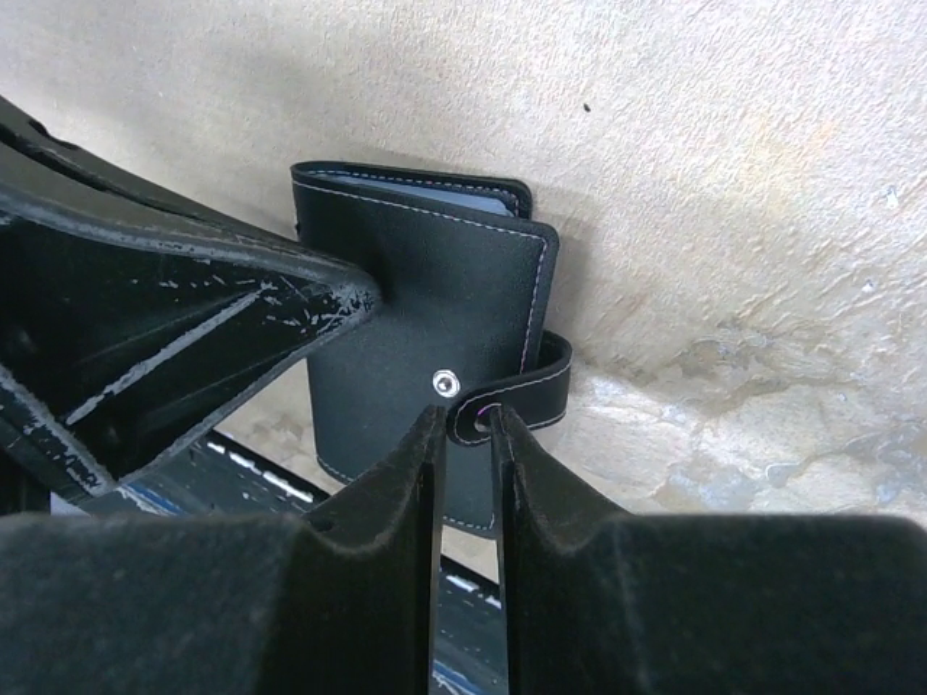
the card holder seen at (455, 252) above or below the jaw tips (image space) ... Above.
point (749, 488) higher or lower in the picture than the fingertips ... Lower.
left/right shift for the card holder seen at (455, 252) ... 3 mm to the left.
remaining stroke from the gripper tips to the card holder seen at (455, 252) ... 31 mm.
